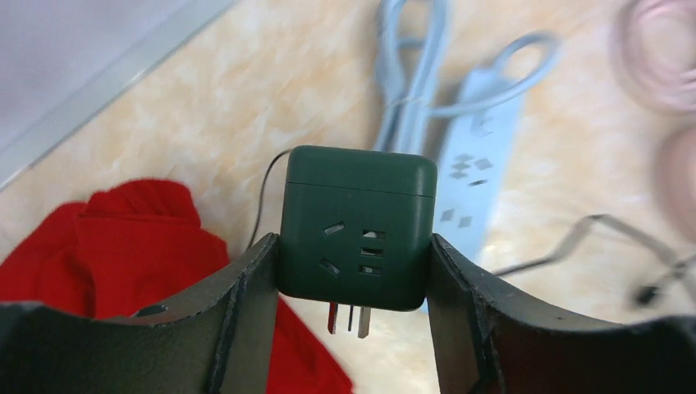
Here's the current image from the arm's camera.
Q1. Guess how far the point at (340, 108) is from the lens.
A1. 26.6 cm.

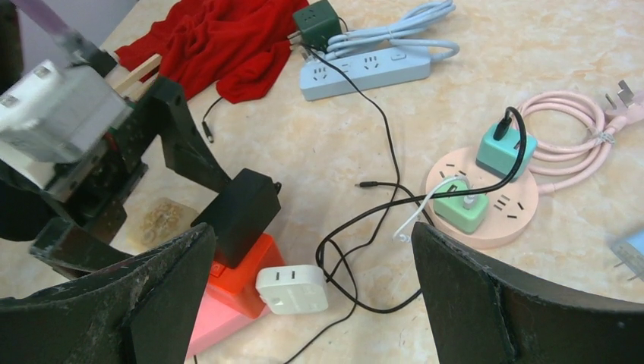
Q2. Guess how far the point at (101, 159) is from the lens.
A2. 22.1 cm.

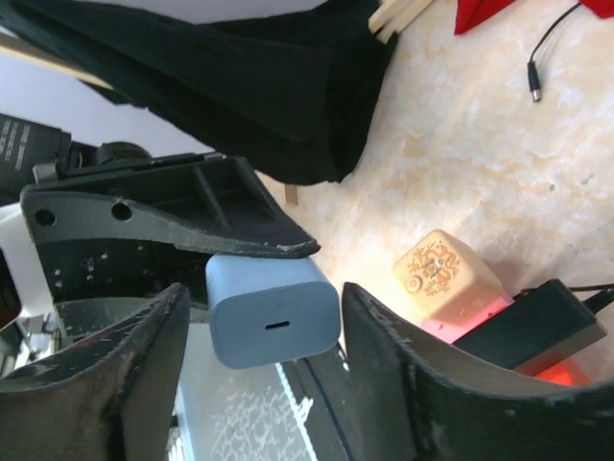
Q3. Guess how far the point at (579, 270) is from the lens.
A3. 33.6 cm.

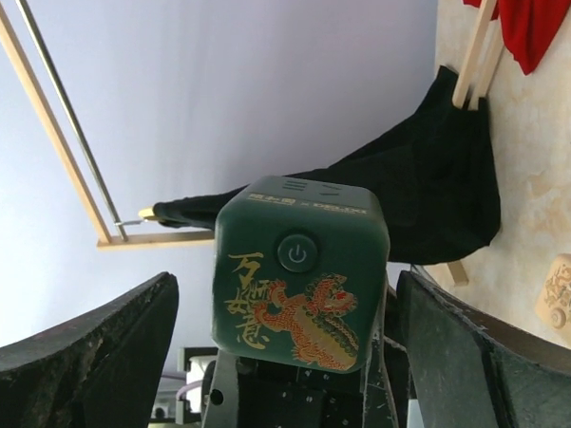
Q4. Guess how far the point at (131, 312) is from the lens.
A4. 10.6 cm.

